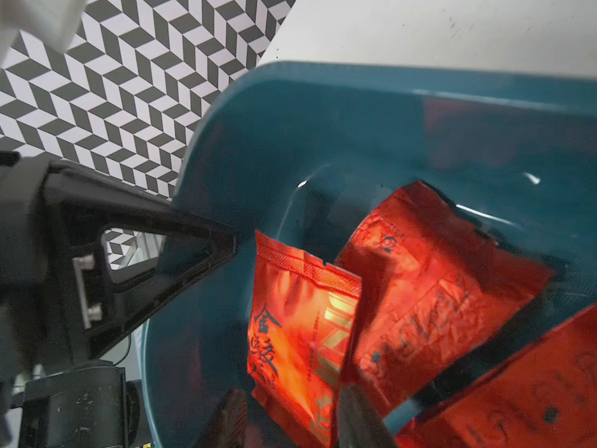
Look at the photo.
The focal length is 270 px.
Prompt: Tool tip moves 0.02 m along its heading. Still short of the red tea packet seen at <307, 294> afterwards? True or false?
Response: true

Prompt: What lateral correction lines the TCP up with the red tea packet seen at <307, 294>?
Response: Probably 0.5 in right.

